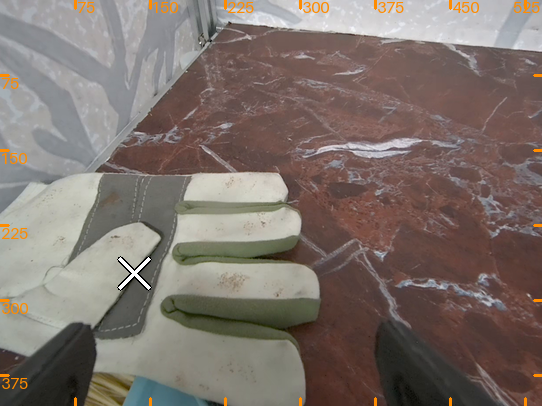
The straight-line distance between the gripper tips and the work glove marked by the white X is 0.112 m.
